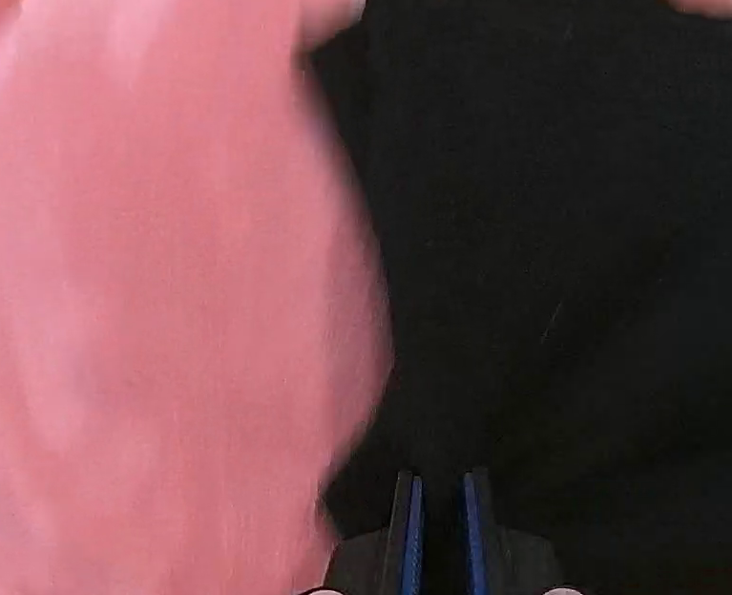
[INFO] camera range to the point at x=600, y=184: 17.1 centimeters
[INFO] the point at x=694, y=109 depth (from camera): 18.3 centimeters
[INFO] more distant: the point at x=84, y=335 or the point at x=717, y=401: the point at x=84, y=335
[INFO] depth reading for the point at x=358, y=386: 17.4 centimeters
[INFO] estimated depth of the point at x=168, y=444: 17.0 centimeters
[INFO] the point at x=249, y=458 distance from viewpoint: 16.8 centimeters
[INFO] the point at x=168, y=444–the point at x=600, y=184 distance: 15.6 centimeters
